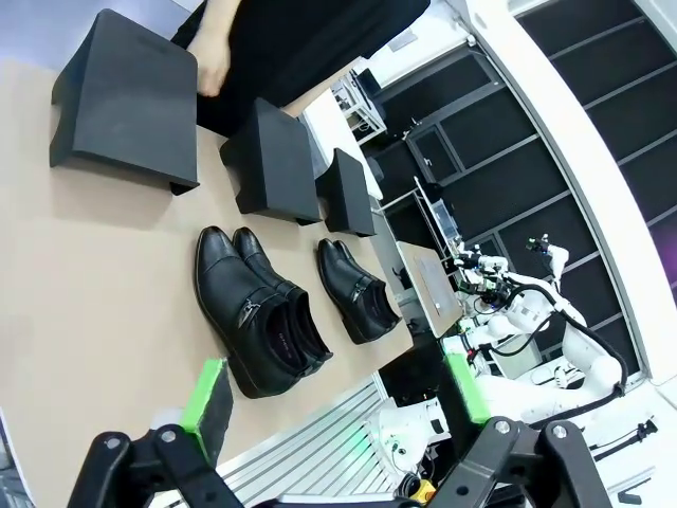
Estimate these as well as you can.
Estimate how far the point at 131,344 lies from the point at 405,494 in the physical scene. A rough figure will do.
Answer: about 3 ft
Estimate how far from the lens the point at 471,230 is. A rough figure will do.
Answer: about 16 ft
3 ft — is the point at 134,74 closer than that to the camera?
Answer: yep
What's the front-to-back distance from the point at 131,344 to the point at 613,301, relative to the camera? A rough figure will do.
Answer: about 12 ft
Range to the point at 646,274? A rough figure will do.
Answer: about 12 ft
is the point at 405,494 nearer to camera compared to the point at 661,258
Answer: yep
